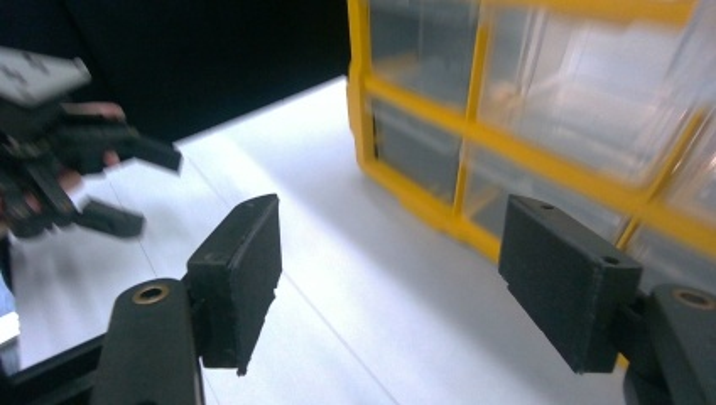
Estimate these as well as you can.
what is distance of point (x=29, y=102) to the camera
[A] 9.7 inches
[B] 4.4 inches
[C] 2.0 inches
[D] 21.3 inches
A
If I'm looking through this camera, how far away is point (x=19, y=120)?
[A] 9.8 inches
[B] 20.0 inches
A
distance from camera to point (x=679, y=132)?
[A] 6.9 inches
[B] 9.8 inches
A
Report the depth value at point (x=83, y=149).
[A] 23.2 inches
[B] 6.1 inches
[C] 11.9 inches
C
Give the 3D distance separating point (x=29, y=102) and point (x=83, y=149).
[A] 3.7 inches
[B] 8.7 inches
[C] 5.6 inches
[D] 2.4 inches
D
